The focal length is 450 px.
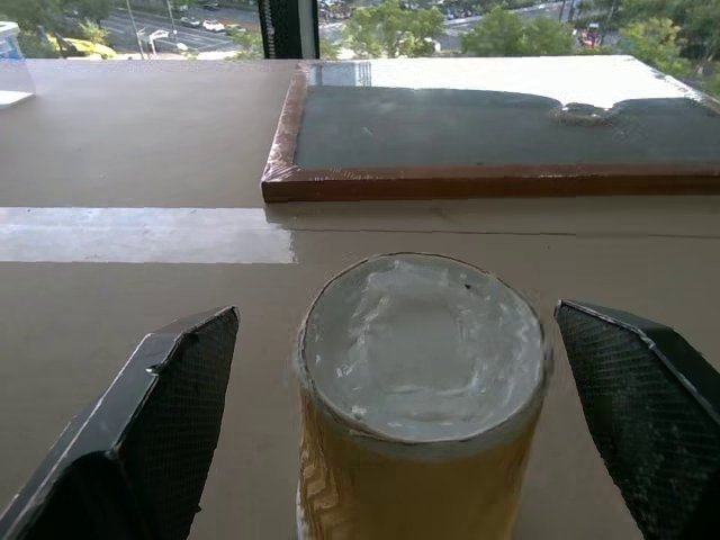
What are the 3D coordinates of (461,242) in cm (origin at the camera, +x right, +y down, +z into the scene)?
(5.6, -1.4, 22.9)

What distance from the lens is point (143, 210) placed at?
0.879 feet

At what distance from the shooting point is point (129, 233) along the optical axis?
24.8 cm

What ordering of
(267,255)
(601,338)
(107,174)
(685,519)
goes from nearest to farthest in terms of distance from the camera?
(685,519) → (601,338) → (267,255) → (107,174)

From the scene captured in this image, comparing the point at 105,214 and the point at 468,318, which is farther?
the point at 105,214

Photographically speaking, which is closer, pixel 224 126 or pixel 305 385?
pixel 305 385

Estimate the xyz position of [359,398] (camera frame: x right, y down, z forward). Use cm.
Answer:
(0.1, 2.2, 7.4)

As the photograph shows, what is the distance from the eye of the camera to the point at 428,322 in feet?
0.283

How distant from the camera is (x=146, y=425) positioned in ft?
0.204

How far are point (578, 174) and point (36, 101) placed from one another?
503mm

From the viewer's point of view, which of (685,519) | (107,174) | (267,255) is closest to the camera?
(685,519)

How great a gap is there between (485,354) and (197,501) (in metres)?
0.056

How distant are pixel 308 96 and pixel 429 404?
14.48 inches

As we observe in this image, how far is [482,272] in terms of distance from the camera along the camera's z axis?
0.102 m

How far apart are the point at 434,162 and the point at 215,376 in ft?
0.749

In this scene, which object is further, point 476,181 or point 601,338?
point 476,181

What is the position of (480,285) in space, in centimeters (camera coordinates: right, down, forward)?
(2.8, 0.3, 9.8)

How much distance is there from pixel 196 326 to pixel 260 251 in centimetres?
15.2

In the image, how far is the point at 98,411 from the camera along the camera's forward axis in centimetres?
6.1

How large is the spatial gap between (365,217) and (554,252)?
4.00 inches

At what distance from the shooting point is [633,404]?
0.240ft

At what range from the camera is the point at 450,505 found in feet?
0.252

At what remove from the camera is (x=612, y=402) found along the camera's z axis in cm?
7.9
